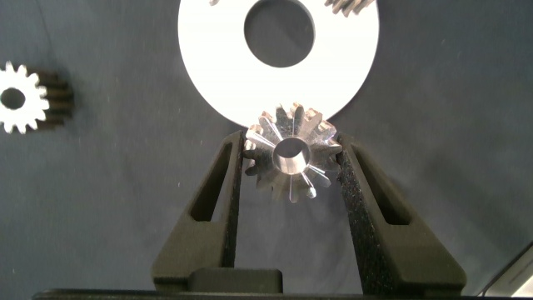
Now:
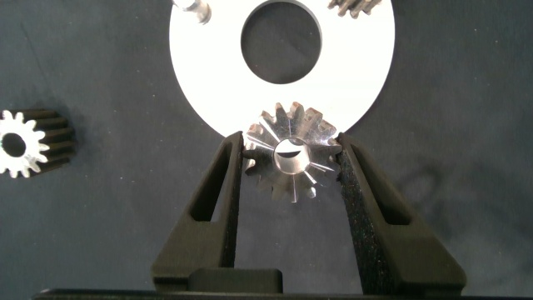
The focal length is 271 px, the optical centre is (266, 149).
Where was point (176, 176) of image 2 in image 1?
[170, 147]
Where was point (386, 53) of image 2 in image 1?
[369, 51]
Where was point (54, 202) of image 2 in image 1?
[43, 164]
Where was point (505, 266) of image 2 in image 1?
[457, 250]
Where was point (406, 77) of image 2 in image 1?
[385, 75]
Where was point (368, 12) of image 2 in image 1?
[357, 13]
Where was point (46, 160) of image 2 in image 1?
[44, 118]
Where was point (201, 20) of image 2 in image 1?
[211, 1]
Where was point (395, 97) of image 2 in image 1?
[374, 92]
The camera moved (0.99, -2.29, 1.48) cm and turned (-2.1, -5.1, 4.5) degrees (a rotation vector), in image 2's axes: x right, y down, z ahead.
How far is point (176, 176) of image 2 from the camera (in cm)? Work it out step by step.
Same point in image 1: (170, 147)
Lens distortion: small
With the camera's turn undone = (170, 147) rotated by (2.1, 5.1, -4.5) degrees = (196, 144)
Parallax in y = 144 - 176 = -32 px
Pixels from centre = 144 - 149 = -5 px
Depth = (focal length * move down - pixels from centre * move ahead) / parallax = (271 * (-2.29) - (-5) * 1.48) / (-32) = (-620.59 - (-7.4)) / (-32) = -613.19 / (-32) = 19.2 cm
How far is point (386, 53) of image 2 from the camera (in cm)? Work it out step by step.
Same point in image 1: (369, 51)
Lens distortion: small
With the camera's turn undone = (369, 51) rotated by (2.1, 5.1, -4.5) degrees = (390, 26)
Parallax in y = 26 - 53 = -27 px
Pixels from centre = 26 - 149 = -123 px
Depth = (focal length * move down - pixels from centre * move ahead) / parallax = (271 * (-2.29) - (-123) * 1.48) / (-27) = (-620.59 - (-182.04)) / (-27) = -438.55 / (-27) = 16.2 cm
